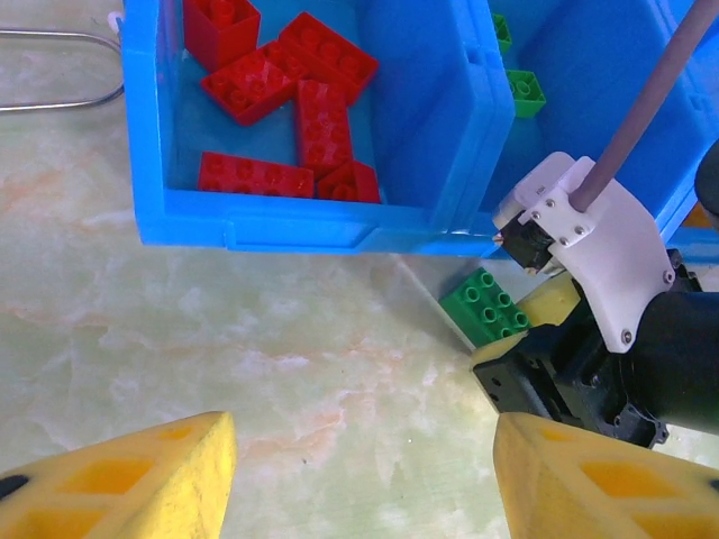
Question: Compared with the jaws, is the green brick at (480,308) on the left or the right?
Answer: Right

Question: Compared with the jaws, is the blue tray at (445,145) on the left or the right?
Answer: Right

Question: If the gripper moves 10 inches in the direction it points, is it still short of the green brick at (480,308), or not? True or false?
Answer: False

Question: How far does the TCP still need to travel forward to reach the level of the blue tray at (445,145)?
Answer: 6.0 inches

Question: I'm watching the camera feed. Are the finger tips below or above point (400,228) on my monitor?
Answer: Below

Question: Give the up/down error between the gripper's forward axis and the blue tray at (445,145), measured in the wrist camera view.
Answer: 0.8 inches up

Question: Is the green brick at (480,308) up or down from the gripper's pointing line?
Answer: Down

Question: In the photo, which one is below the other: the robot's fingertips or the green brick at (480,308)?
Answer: The robot's fingertips

